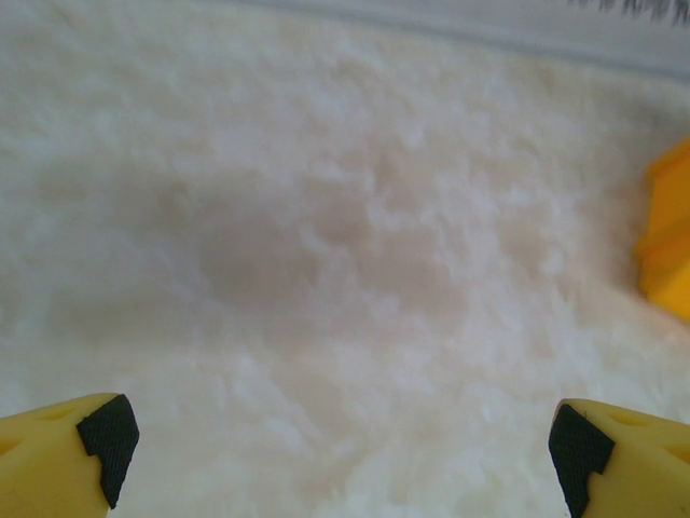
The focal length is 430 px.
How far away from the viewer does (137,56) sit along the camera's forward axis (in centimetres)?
30.6

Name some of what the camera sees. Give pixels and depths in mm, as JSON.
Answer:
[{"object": "orange bin", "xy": [668, 239], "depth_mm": 282}]

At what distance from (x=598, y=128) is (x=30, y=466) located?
451 mm

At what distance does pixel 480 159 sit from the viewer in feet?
1.094

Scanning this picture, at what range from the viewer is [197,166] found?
277mm

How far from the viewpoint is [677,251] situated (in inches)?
10.62

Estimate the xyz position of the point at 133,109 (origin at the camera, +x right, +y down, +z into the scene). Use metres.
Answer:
(-0.139, -0.104, 0.286)

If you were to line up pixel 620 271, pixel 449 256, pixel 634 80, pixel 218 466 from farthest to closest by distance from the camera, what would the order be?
pixel 634 80, pixel 620 271, pixel 449 256, pixel 218 466

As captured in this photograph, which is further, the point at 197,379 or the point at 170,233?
the point at 170,233

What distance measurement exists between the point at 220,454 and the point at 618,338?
26.7cm

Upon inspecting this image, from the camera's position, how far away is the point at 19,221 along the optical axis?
23.8 cm

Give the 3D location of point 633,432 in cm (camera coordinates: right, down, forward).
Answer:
(5.2, 3.0, 7.3)

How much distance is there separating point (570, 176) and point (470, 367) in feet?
0.642

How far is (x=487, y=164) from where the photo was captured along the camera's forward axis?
333 mm

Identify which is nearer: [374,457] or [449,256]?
[374,457]

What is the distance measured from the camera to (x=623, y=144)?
37.9cm

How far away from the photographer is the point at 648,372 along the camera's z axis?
11.10 inches

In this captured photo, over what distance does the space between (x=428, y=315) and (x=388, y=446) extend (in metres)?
0.082
